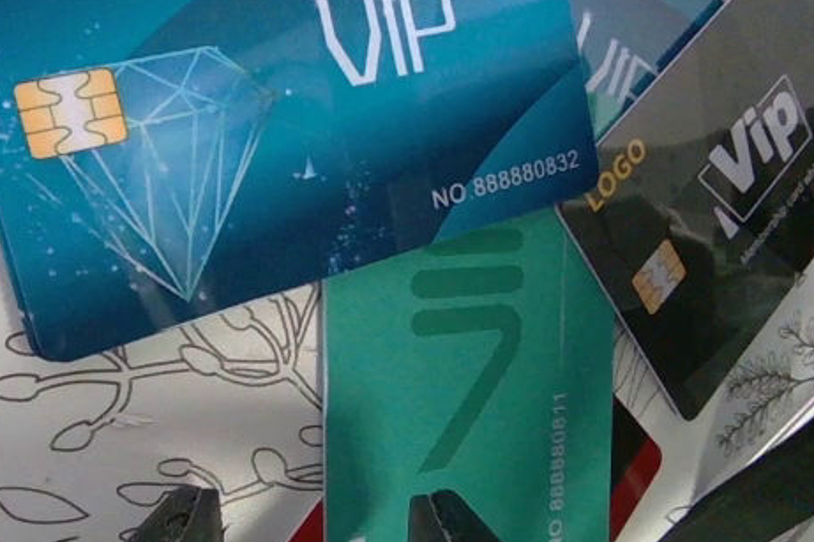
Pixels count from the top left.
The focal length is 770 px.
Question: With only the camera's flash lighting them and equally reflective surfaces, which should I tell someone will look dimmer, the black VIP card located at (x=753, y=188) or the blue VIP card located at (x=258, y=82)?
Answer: the black VIP card

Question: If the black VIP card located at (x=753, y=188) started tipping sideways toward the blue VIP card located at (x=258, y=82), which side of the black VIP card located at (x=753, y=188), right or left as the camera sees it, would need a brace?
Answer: left

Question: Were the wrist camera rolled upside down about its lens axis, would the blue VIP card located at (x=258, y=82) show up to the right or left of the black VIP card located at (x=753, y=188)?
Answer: right

